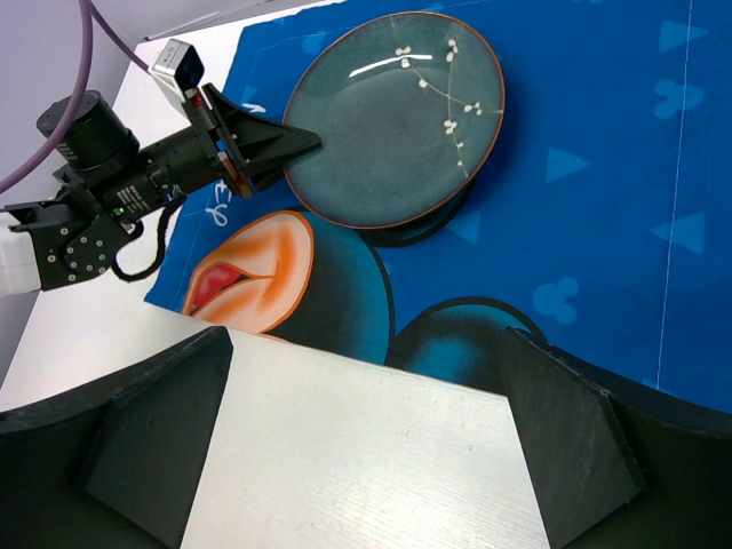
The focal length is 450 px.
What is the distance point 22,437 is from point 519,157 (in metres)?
0.39

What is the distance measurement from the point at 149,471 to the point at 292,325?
35.0 cm

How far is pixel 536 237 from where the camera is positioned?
1.173 feet

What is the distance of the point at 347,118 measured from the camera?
453 millimetres

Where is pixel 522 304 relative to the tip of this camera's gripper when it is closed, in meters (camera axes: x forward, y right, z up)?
(0.198, 0.124, -0.004)

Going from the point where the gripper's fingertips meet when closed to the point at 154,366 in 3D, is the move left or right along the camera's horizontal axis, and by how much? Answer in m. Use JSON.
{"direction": "left", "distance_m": 0.049}

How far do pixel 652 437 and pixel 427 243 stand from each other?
0.34 metres

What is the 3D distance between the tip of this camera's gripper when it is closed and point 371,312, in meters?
0.26

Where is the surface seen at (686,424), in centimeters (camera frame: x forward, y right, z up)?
(6.6, 4.8, -2.2)

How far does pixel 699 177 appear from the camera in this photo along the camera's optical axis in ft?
1.04

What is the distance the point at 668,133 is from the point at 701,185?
49 millimetres

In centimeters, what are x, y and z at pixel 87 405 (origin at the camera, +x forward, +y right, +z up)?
(8.1, -5.0, -2.4)

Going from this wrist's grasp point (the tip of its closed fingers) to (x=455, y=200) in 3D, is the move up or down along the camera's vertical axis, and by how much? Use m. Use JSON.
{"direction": "up", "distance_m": 0.085}

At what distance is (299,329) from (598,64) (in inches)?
13.94

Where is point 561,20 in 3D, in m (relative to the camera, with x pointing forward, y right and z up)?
(0.406, 0.181, 0.230)

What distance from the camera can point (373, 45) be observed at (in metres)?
0.45

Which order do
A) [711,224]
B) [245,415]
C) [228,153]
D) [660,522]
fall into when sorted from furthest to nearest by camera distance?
[245,415] → [228,153] → [711,224] → [660,522]

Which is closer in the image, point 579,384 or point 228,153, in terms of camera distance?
point 579,384

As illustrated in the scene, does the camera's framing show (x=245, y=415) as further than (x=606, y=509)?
Yes

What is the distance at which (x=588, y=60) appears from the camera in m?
0.38

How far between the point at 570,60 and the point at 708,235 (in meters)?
0.19

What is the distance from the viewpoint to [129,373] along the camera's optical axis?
101mm

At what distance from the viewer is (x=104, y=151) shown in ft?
1.22

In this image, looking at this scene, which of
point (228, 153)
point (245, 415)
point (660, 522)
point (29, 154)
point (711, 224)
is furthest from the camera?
point (29, 154)

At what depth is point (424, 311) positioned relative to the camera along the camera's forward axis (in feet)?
1.26

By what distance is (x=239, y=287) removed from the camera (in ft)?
1.61

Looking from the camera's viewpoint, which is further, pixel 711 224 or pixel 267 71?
pixel 267 71
